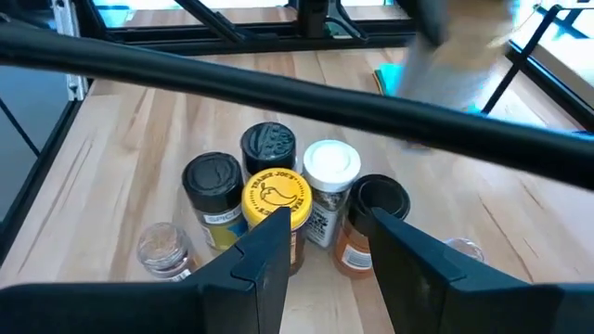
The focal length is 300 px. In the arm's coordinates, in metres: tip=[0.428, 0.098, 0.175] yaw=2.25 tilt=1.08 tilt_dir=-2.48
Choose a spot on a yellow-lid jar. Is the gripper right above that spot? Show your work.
Yellow-lid jar: pixel (275, 199)
Going straight down, the gripper lands: below the image
Gap right in the image ≈ -0.027 m
Gap up in the image ≈ 0.062 m
Image right, in the arm's axes = (cos(yaw), sin(yaw)) = (cos(2.25), sin(2.25)) = (-0.628, 0.778)
Image up, in the arm's axes = (-sin(yaw), cos(yaw)) = (-0.778, -0.628)
Move = gap right · image right + gap up · image up = -0.027 · (-0.628, 0.778) + 0.062 · (-0.778, -0.628) = (-0.031, -0.060) m
New position = tip + move = (0.428, 0.098) + (-0.031, -0.060) = (0.397, 0.038) m
Distance to move = √((-0.031)² + (-0.060)²) = 0.068 m
Lined up (within 0.02 m)? 0.068 ≥ 0.02, so no
